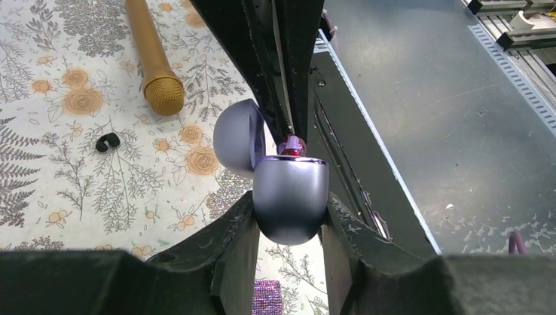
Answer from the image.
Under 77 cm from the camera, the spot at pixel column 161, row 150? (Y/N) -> Y
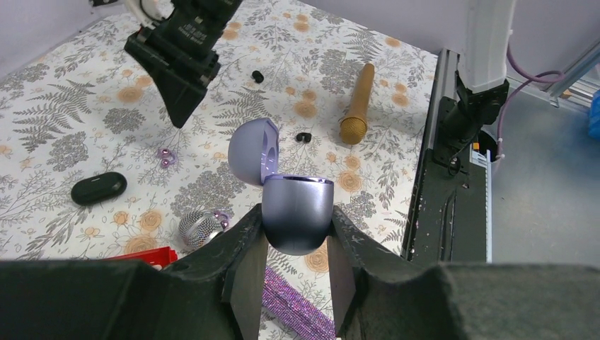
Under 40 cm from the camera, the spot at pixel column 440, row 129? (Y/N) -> N
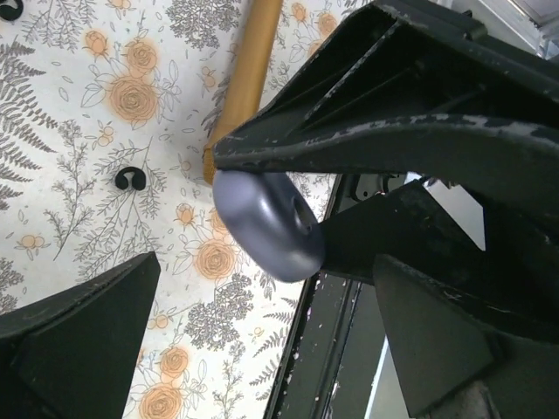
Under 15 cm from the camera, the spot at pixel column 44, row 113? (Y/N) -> N
